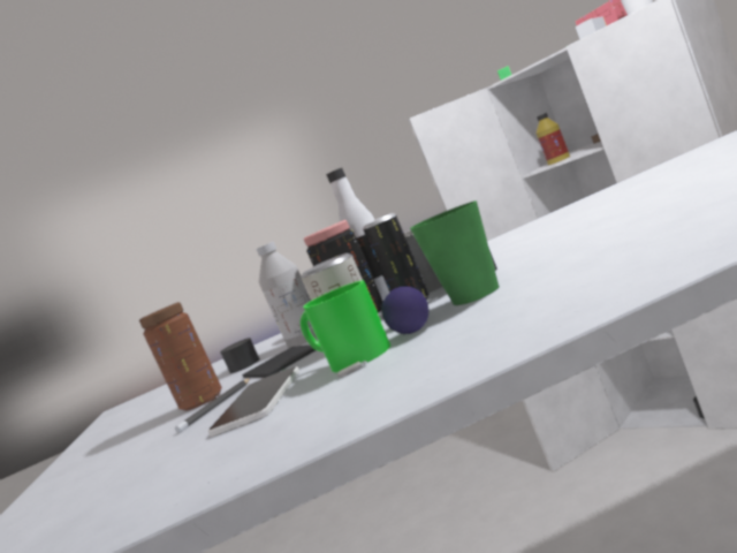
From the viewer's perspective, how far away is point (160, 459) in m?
0.687

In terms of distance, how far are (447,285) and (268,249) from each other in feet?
1.063

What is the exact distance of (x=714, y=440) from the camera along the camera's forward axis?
5.460 ft

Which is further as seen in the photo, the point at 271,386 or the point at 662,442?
the point at 662,442

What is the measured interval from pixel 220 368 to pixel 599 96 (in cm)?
113.5

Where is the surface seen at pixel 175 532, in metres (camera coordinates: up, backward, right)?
(-0.195, -0.488, -0.147)

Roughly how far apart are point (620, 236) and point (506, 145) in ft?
3.469

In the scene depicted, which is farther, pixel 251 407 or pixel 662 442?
pixel 662 442

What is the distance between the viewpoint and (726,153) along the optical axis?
3.535 feet

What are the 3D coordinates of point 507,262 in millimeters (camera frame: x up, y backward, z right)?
(21, -953, 206)

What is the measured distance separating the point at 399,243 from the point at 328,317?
234 mm

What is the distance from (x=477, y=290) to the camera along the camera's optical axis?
0.788 m

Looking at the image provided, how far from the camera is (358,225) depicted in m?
1.057

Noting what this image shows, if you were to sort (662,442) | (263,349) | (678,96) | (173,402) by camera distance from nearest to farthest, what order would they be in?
(173,402)
(263,349)
(678,96)
(662,442)

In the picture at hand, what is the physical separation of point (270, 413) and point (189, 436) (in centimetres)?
11.8

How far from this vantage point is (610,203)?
1.076m

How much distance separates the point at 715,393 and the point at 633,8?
992mm

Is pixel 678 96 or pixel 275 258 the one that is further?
pixel 678 96

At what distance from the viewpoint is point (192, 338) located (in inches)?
34.13

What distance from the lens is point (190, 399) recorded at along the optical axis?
856mm

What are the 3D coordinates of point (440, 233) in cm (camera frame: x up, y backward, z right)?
(5.2, -77.2, 8.6)

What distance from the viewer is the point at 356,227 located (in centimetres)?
105.8

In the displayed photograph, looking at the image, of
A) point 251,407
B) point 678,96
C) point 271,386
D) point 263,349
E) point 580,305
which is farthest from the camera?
point 678,96
